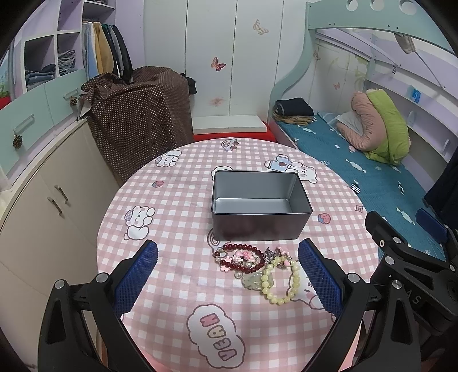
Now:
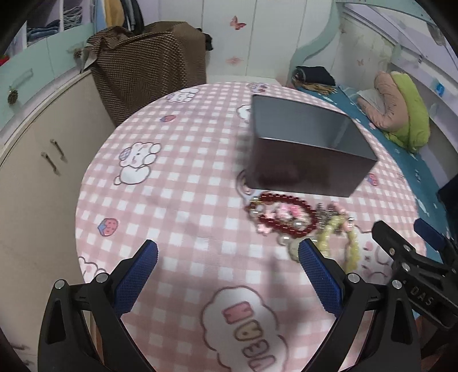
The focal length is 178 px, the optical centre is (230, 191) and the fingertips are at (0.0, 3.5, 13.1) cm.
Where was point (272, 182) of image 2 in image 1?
[232, 235]
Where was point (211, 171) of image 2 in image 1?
[190, 230]
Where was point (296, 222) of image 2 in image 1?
[247, 263]
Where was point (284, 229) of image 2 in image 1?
[239, 268]
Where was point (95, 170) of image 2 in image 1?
[107, 227]
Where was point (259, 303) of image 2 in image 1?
[223, 315]
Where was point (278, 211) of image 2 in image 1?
[234, 256]
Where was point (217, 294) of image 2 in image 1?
[196, 309]
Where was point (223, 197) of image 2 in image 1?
[198, 248]
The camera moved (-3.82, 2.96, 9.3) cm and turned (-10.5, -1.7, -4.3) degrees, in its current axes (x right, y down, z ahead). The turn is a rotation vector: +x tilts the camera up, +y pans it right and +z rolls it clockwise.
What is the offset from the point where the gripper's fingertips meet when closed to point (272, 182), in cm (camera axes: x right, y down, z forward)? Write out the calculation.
Match in image 1: (232, 235)
Lens distortion: small
Corrected for the turn = (232, 235) rotated by (10.5, 1.7, 4.3) degrees = (235, 202)
Shift in x = 235 - 272 = -37 px
Pixels from centre = 235 - 230 = 5 px
Depth = (focal length * move right - pixels from centre * move ahead) / shift = (178 * (-3.82) - 5 * 9.3) / (-37) = (-679.96 - 46.5) / (-37) = -726.46 / (-37) = 19.6 cm
Right of the camera = (x - centre x) * depth / focal length = (272 - 230) * 19.6 / 178 = 4.6 cm
Down from the camera = (y - centre y) * depth / focal length = (182 - 191) * 19.6 / 178 = -1.0 cm
From the fingertips = (right, down, depth) - fingertips = (4.6, -1.0, 19.6) - (0.0, 3.5, 13.1) = (4.6, -4.5, 6.5) cm
Between the fingers? no
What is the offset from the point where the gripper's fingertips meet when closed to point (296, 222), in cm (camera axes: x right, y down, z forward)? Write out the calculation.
Match in image 1: (247, 263)
Lens distortion: small
Corrected for the turn = (247, 263) rotated by (10.5, 1.7, 4.3) degrees = (247, 229)
Shift in x = 247 - 296 = -49 px
Pixels from centre = 247 - 230 = 17 px
Depth = (focal length * move right - pixels from centre * move ahead) / shift = (178 * (-3.82) - 17 * 9.3) / (-49) = (-679.96 - 158.1) / (-49) = -838.06 / (-49) = 17.1 cm
Right of the camera ≈ 6.8 cm
Down from the camera ≈ 3.1 cm
From the fingertips = (right, down, depth) - fingertips = (6.8, 3.1, 17.1) - (0.0, 3.5, 13.1) = (6.8, -0.4, 4.0) cm
Between the fingers? no
